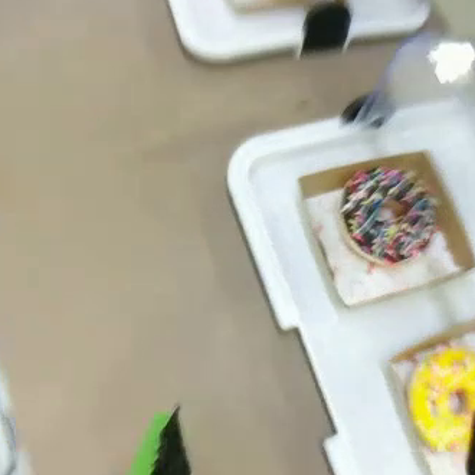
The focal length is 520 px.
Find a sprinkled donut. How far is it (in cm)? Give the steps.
Pixel: (387, 209)
Opposite edges: (389, 169), (389, 264)
Size in the image = 264 − 169 = 95 px
Actual size ≈ 9.0 cm
Depth = focal length × actual size ÷ size in the image = 520 × 9.0 ÷ 95 = 49.3 cm
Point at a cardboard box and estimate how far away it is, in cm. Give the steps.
Pixel: (409, 275)
Opposite edges: (367, 160), (407, 289)
Size in the image = √((407 − 367)² + (289 − 160)²) = 135 px
Actual size ≈ 12.8 cm
Depth = focal length × actual size ÷ size in the image = 520 × 12.8 ÷ 135 = 49.3 cm
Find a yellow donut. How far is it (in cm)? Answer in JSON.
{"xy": [454, 383], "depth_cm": 43.7}
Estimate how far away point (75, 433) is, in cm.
40.0
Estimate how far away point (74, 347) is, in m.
0.42
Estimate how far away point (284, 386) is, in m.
0.45
